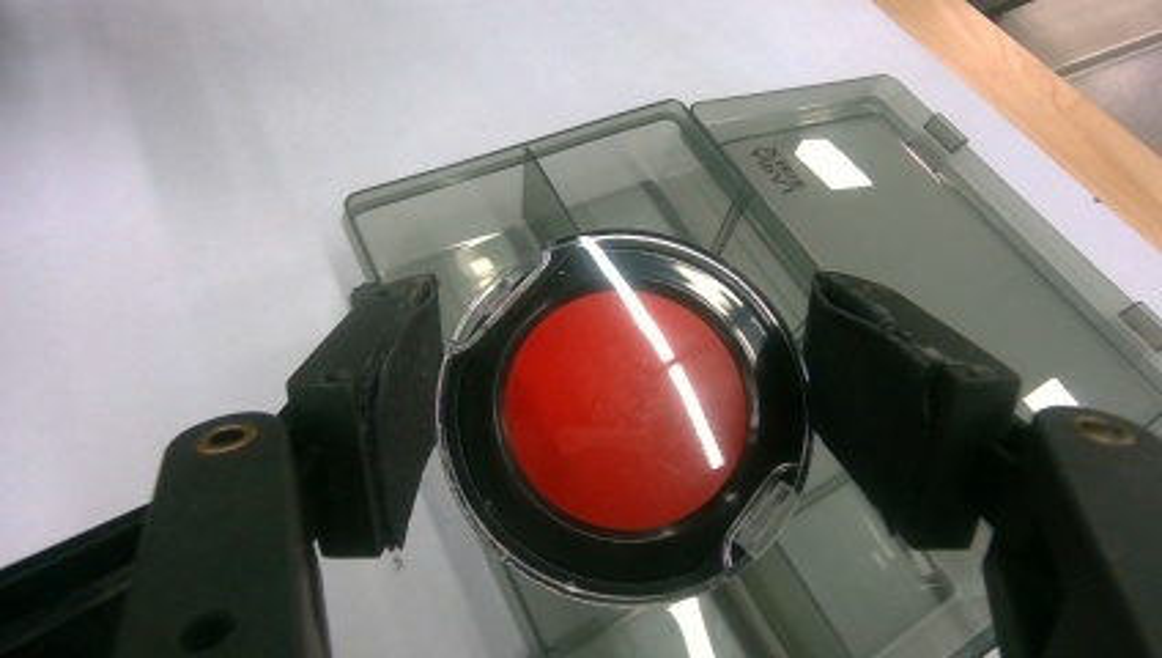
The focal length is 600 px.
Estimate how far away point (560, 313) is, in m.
0.09
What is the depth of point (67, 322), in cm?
20.2
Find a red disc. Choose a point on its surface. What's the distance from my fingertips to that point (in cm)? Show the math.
Where the fingertips would meet: at (627, 363), depth ≈ 11.2 cm
Red disc: at (626, 423), depth ≈ 8.3 cm
Ahead = object depth - fingertip depth = 8.3 - 11.2 = -2.9 cm
Right of the fingertips ≈ -0.2 cm
Down from the fingertips ≈ 0.7 cm
Distance = sqrt(ahead^2 + right^2 + down^2) = sqrt((-2.9)^2 + (-0.2)^2 + 0.7^2) = 3.0 cm
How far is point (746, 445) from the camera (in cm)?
8.4
